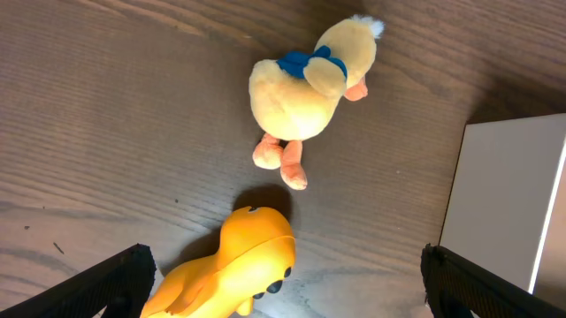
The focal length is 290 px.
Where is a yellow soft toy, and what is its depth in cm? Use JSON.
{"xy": [299, 83], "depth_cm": 20.7}
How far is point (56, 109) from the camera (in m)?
0.257
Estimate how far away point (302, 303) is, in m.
0.279
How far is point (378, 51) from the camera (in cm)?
27.4
